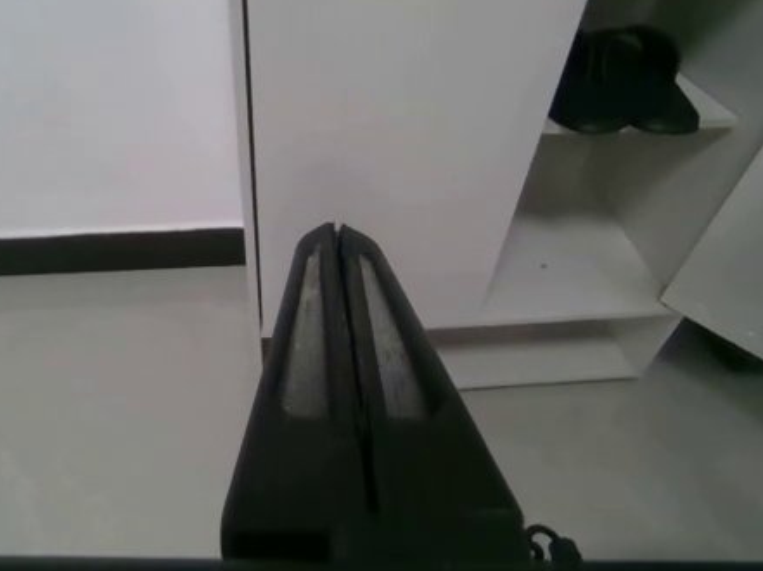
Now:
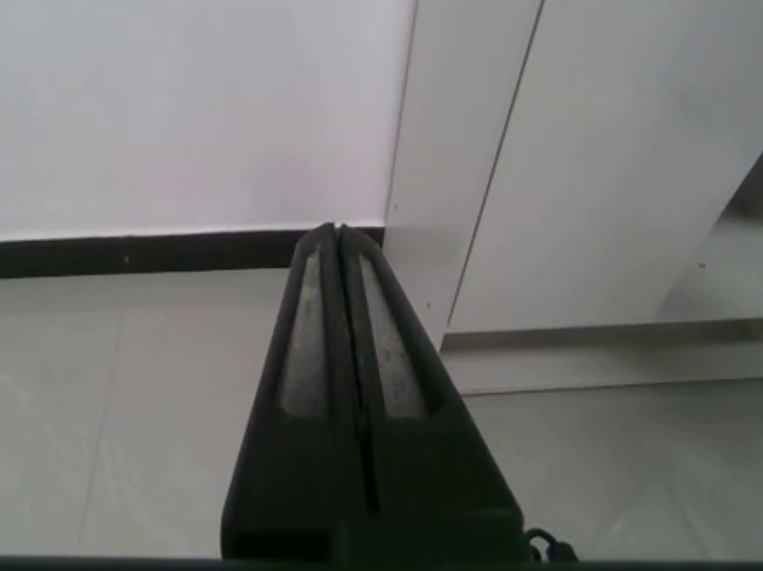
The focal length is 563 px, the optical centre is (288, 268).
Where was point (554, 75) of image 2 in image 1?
[279, 64]
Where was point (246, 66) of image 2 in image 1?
[69, 64]
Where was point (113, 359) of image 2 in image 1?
out of view
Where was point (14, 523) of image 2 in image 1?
out of view
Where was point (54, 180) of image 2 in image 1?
out of view
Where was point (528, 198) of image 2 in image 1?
[299, 194]
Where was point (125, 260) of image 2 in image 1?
out of view
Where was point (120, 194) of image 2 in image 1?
out of view
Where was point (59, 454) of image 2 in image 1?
out of view
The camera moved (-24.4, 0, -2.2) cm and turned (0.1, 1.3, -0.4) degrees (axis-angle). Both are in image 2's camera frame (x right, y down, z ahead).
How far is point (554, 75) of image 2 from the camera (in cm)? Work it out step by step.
Match in image 1: (279, 64)
Lens distortion: small
Without the rotation = (279, 64) rotated by (-0.1, -1.3, 0.4) degrees = (268, 65)
Disparity in x = 268 - 554 = -286 px
Pixels from centre = 268 - 288 = -20 px
Depth = (focal length × move right - pixels from centre × move ahead) / disparity = (563 × (-24.4) - (-20) × (-2.2)) / (-286) = (-13737.2 - 44) / (-286) = -13781.2 / (-286) = 48.2 cm
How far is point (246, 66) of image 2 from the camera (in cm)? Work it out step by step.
Match in image 1: (69, 64)
Lens distortion: small
Without the rotation = (69, 64) rotated by (-0.1, -1.3, 0.4) degrees = (56, 62)
Disparity in x = 56 - 246 = -190 px
Pixels from centre = 56 - 288 = -232 px
Depth = (focal length × move right - pixels from centre × move ahead) / disparity = (563 × (-24.4) - (-232) × (-2.2)) / (-190) = (-13737.2 - 510.4) / (-190) = -14247.6 / (-190) = 75.0 cm
